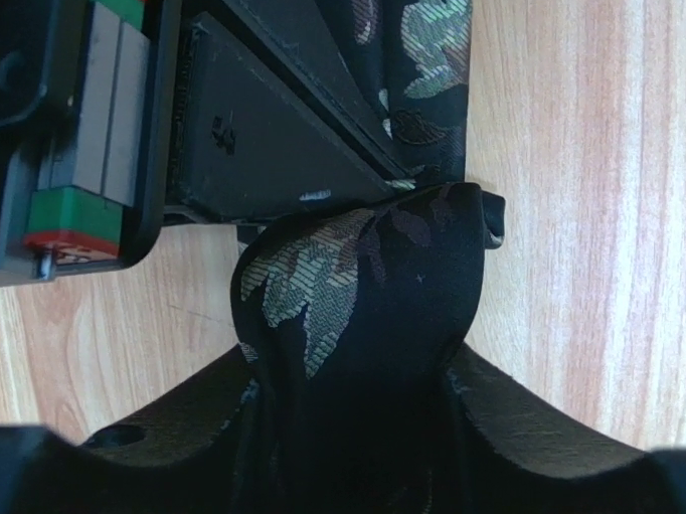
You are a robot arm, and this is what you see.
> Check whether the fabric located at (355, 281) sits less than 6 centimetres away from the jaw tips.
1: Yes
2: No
1
